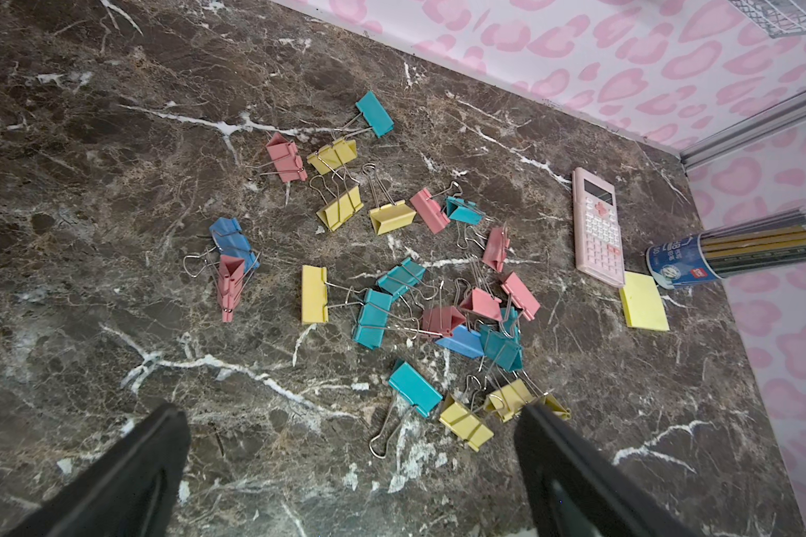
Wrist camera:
**Question:** If this image is rotated 90 degrees counterclockwise, would the teal binder clip at <403, 278> end up above or below the gripper?
1. below 2. above
**Answer:** 2

**Question:** With y measured downward from the top of the image, whose center has the lower y number, the blue binder clip at <406, 381> or the teal binder clip at <403, 278>?
1. the teal binder clip 2. the blue binder clip
**Answer:** 1

**Question:** If the image gets a direction arrow showing which way the gripper must move to reach the blue binder clip at <406, 381>, does it point left or right?
1. right 2. left
**Answer:** 1

